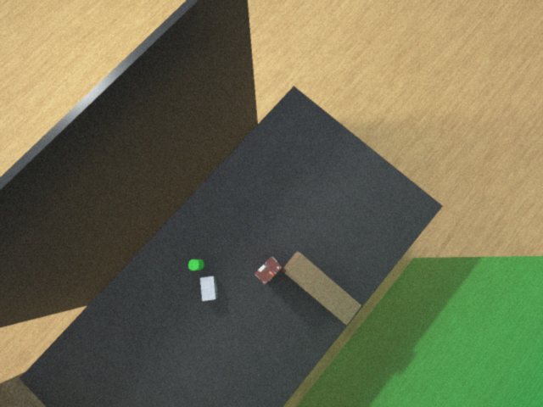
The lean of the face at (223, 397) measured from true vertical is 90°.
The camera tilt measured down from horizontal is 80°.
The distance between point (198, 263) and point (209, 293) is 3.6 in.
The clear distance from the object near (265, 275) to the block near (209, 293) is 4.6 in.
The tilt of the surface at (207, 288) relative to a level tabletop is 0°.
